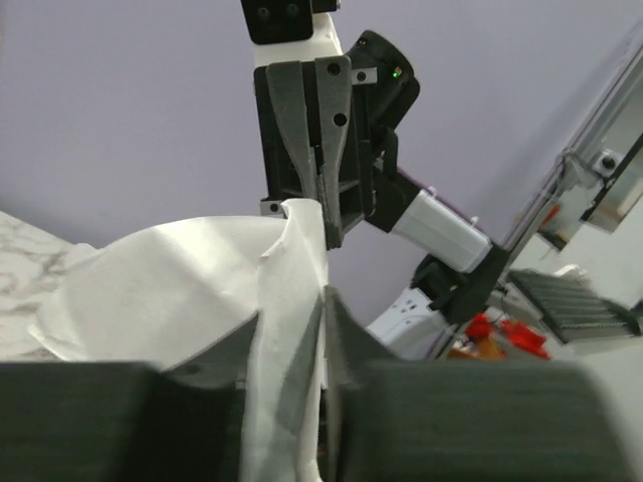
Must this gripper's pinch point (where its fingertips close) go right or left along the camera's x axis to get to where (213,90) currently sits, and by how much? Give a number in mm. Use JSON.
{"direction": "left", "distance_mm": 200}

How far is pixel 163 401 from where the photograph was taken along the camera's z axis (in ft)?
0.142

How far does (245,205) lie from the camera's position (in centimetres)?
80.6

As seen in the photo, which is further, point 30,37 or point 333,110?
point 30,37

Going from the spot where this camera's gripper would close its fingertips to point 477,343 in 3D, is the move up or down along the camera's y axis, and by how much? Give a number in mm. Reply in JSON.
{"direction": "down", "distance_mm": 280}

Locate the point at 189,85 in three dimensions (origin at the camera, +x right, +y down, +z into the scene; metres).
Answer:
(-0.252, -0.298, 0.729)

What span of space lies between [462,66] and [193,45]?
1.561 ft

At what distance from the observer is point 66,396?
32 mm

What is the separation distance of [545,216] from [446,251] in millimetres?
363

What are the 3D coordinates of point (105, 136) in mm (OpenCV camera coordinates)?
(-436, -219, 778)

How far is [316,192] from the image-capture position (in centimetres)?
20.5

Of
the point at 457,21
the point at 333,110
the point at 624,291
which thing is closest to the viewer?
the point at 333,110

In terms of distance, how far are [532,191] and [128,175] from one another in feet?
2.623

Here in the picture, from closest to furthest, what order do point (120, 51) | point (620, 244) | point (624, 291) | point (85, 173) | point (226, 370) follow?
1. point (226, 370)
2. point (120, 51)
3. point (85, 173)
4. point (624, 291)
5. point (620, 244)

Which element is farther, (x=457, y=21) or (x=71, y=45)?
(x=71, y=45)

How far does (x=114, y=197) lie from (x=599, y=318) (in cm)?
100.3

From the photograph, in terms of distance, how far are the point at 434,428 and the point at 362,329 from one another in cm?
7.0

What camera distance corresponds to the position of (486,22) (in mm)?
641

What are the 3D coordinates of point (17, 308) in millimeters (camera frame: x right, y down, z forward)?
(-495, 101, 627)

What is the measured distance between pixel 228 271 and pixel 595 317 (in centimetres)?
80.3

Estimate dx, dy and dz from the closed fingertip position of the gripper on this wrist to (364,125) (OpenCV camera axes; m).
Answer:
(0.033, -0.101, 0.117)

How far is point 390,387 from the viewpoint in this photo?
3.6cm

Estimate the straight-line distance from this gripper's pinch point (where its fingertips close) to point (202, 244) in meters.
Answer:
0.054

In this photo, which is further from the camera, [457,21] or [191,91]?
[191,91]

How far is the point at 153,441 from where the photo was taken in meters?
0.043

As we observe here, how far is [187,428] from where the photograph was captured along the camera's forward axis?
5.1 cm

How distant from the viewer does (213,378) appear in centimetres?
6.6
